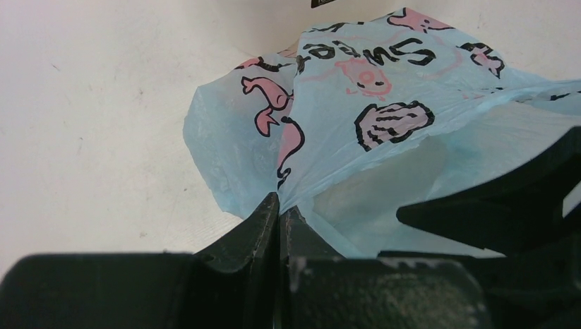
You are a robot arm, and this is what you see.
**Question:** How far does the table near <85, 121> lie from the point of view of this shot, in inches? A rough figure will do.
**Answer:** Roughly 16 in from the viewpoint.

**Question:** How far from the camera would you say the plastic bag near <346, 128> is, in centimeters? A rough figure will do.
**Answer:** That's 15 cm.

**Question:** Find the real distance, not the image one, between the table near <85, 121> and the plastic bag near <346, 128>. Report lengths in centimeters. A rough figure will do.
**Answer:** I'd say 39 cm.

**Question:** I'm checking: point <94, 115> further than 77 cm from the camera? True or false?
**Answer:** False

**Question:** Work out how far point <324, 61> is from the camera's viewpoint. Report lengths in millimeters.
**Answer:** I'd estimate 179 mm.

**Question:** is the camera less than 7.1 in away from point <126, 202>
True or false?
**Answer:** False

